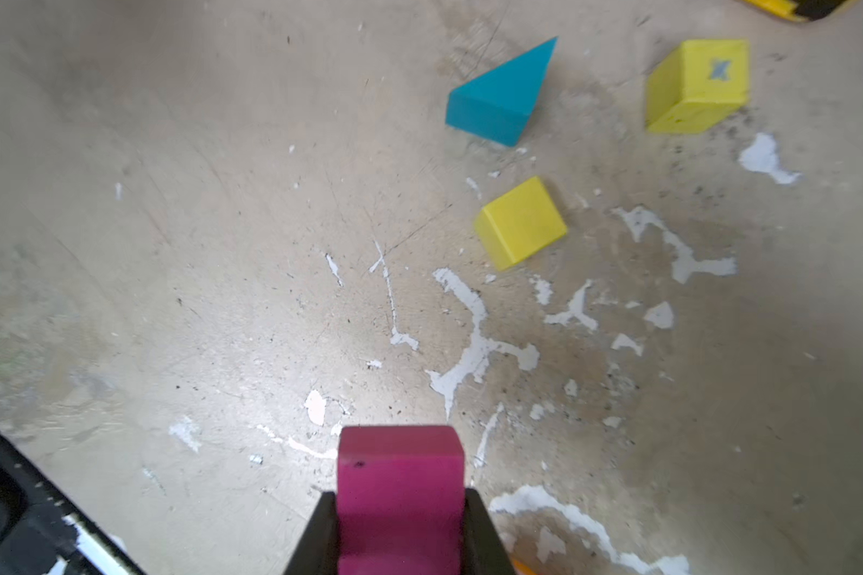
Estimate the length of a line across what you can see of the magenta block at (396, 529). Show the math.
Physical size ≈ 2.7 cm
Edge pixels: (339, 529), (461, 529)
Size in pixels = 461 - 339 = 122 px
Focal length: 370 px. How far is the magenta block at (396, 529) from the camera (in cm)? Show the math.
Depth = focal length × physical size / size in pixels = 370 × 2.7 / 122 = 8.2 cm
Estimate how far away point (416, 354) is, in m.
0.201
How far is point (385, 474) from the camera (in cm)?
8.0
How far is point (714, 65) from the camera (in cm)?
17.2
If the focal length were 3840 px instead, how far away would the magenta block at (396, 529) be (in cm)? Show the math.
Depth = focal length × physical size / size in pixels = 3840 × 2.7 / 122 = 85.0 cm
